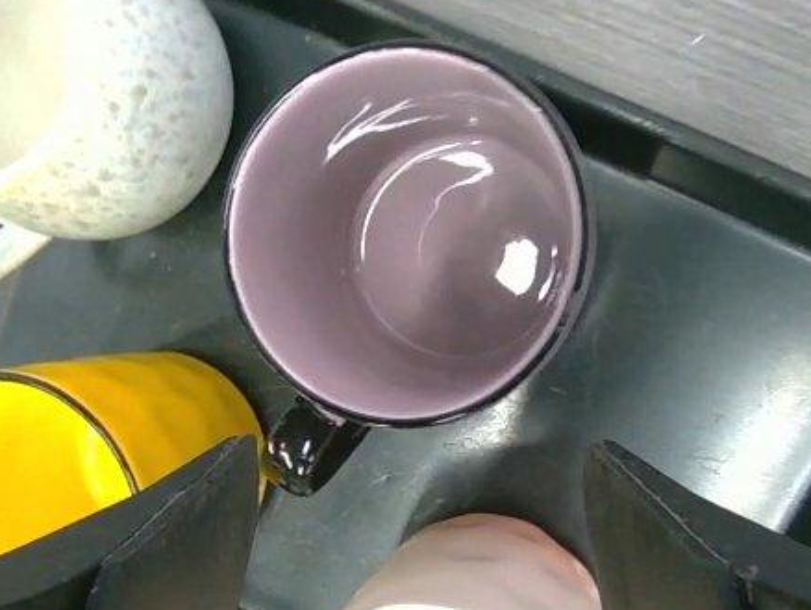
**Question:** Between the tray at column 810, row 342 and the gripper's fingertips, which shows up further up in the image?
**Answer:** the tray at column 810, row 342

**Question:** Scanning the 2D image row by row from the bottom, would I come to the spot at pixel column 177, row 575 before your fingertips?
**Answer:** yes

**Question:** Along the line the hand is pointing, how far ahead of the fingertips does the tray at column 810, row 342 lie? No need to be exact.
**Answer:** approximately 7 centimetres

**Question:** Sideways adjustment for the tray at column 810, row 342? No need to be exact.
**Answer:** right by 12 centimetres

